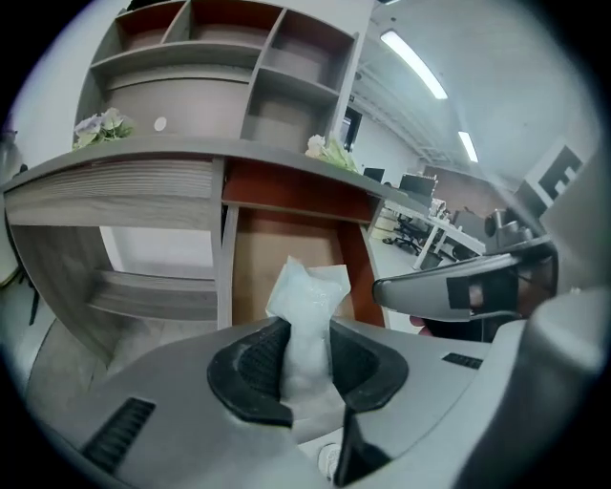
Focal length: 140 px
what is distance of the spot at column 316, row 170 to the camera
12.9 cm

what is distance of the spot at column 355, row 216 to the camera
19.5 cm

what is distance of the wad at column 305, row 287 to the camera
10.7 cm

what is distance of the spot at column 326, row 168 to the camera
13.0 cm

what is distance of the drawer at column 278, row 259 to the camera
19.2 cm

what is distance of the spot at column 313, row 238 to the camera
22.8 cm

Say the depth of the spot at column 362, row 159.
308.6 cm

